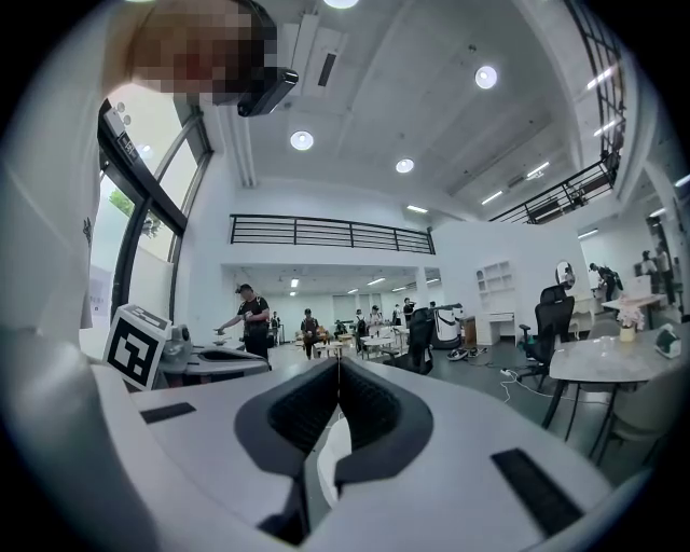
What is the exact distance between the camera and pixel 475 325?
325.1cm

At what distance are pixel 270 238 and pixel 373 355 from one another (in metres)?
3.906

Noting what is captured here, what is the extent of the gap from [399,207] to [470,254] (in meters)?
2.952

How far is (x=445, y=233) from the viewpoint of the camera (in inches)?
180.51

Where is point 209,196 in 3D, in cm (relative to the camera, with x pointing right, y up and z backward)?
(-235.6, 148.4, -226.6)

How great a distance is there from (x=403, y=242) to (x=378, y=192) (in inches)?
72.50

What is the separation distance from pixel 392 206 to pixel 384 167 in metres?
1.445

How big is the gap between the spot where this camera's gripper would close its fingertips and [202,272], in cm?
319.0

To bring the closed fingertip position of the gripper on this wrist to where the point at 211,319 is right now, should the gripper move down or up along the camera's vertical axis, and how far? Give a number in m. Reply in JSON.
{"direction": "down", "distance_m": 0.707}

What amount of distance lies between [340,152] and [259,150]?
245.3cm

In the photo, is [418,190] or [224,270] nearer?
[224,270]

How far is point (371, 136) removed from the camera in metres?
3.810

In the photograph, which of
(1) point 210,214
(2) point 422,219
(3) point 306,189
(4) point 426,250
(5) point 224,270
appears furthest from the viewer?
(2) point 422,219

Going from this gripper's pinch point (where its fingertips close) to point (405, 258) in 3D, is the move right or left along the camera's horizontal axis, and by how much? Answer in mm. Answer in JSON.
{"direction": "right", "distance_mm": 1928}

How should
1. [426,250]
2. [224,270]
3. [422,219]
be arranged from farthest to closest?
[422,219], [426,250], [224,270]

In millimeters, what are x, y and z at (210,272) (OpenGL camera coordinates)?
(-2454, 135, -2592)

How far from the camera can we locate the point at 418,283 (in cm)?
472.0

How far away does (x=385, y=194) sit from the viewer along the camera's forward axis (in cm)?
502.9

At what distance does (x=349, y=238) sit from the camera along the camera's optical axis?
4354mm

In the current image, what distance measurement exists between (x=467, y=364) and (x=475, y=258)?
9.318 ft

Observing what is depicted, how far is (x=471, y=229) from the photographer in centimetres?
371.5

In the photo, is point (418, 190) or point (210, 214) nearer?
point (210, 214)

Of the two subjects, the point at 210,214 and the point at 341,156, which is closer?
the point at 210,214

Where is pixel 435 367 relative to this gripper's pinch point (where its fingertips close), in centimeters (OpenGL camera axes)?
(174.3, -157.2, -245.5)

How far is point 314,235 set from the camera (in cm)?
405.2

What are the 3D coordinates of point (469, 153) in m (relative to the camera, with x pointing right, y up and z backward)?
(4.513, 4.430, -3.983)

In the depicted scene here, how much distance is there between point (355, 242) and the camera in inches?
173.19
